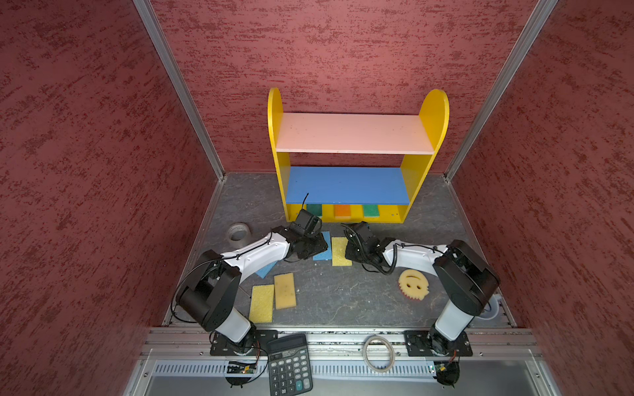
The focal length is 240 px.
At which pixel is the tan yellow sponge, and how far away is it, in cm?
(284, 287), 84.9 cm
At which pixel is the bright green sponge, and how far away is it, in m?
(370, 211), 1.056 m
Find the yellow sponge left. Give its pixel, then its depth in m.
(261, 304), 0.818 m
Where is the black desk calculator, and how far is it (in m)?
(292, 350), 0.711 m
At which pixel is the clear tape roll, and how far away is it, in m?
(237, 232), 1.008 m
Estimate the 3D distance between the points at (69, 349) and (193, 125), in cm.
80.8
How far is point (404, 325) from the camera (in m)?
0.794
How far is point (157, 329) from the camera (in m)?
0.799
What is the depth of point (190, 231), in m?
1.007
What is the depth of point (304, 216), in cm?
71.2
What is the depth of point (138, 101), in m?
0.721
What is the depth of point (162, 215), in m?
0.827
